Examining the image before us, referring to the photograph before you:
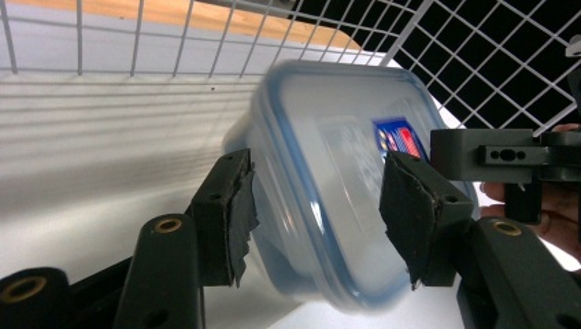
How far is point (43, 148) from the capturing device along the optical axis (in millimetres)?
124

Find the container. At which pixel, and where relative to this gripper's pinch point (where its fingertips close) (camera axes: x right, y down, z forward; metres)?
(322,199), offset (0.000, 0.003, -0.027)

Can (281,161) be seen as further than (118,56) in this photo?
No

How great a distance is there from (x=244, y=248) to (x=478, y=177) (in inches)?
4.19

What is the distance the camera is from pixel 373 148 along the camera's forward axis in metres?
0.109

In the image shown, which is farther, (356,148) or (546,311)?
(356,148)

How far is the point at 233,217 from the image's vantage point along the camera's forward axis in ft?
0.247

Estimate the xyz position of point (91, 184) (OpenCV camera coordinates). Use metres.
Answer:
(-0.083, 0.008, 0.123)

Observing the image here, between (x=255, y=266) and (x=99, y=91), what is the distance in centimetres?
12.3

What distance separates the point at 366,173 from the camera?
0.333 ft

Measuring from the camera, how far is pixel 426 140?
0.488 feet

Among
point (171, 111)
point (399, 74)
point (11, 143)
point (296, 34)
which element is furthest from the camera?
point (296, 34)

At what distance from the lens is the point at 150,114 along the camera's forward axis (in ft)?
0.531

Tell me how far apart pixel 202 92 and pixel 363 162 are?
0.131 meters

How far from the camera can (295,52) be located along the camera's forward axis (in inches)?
12.11

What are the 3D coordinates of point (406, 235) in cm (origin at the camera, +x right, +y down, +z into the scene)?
(3.2, 1.9, 8.2)

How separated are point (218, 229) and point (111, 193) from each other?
79 millimetres

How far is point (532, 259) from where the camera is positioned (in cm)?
5.4
